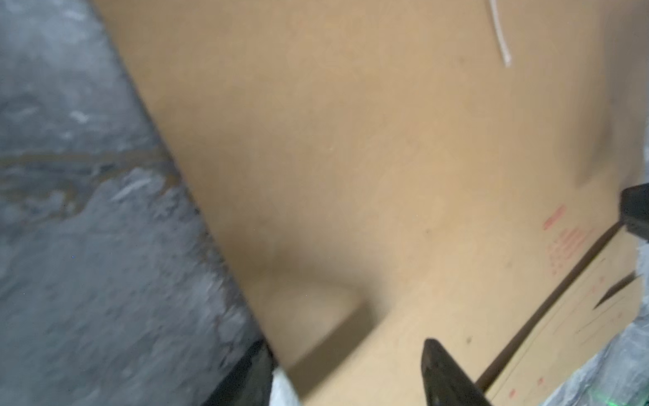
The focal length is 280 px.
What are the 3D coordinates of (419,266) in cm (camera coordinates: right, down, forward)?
(4.0, 2.5, 11.5)

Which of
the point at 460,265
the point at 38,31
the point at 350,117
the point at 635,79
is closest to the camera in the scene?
the point at 38,31

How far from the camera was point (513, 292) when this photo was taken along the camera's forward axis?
5.66 inches

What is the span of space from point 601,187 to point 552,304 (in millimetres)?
80

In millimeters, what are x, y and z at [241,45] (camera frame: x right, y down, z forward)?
(-22, -41, 79)

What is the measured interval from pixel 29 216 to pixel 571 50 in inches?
8.75

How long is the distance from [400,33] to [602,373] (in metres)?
0.29

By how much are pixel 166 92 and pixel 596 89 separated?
0.22 m

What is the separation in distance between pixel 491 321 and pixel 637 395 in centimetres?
26.5

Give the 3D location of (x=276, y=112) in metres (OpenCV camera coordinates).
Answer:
(-0.014, -0.025, 0.085)

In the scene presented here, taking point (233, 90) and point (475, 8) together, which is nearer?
point (233, 90)

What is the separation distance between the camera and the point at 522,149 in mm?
130

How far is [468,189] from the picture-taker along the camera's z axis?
0.12 m

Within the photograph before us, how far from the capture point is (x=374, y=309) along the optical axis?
0.11 m

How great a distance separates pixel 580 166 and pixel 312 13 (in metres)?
0.17

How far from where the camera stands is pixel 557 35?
0.425ft

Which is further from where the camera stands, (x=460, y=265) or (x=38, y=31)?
(x=460, y=265)

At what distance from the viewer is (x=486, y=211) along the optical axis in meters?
0.12

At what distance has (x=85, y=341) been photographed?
75mm

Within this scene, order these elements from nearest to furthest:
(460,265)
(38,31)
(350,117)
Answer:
(38,31)
(350,117)
(460,265)

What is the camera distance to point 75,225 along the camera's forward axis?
0.07 metres

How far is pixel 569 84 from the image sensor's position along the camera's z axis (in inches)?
5.47
